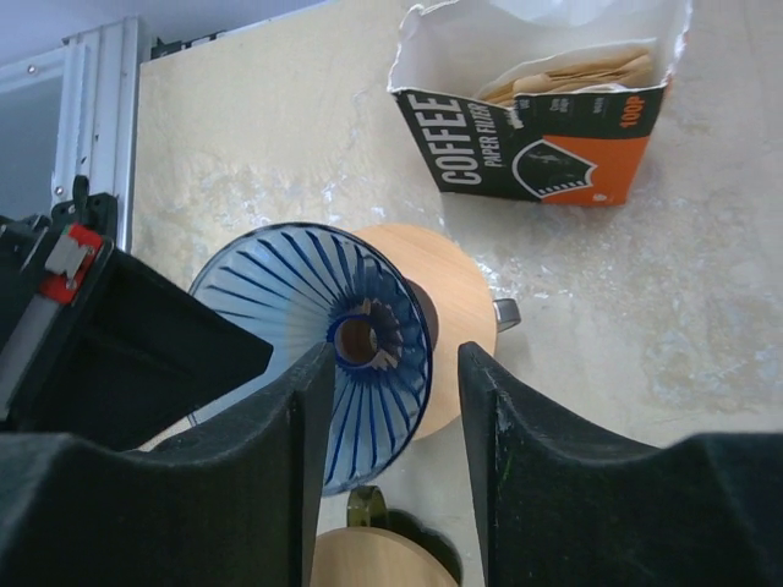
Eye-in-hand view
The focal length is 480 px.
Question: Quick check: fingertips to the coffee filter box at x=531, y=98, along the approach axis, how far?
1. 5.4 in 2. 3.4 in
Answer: 1

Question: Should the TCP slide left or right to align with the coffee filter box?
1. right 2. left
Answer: 1

